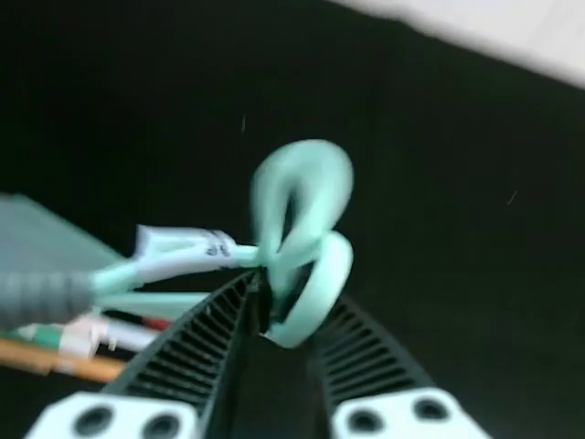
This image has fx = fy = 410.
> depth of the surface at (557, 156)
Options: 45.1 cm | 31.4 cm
45.1 cm
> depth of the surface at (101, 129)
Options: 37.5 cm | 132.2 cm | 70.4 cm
37.5 cm
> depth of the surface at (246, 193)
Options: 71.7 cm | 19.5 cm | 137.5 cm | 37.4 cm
37.4 cm
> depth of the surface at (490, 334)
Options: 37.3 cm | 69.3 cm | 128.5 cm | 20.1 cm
37.3 cm
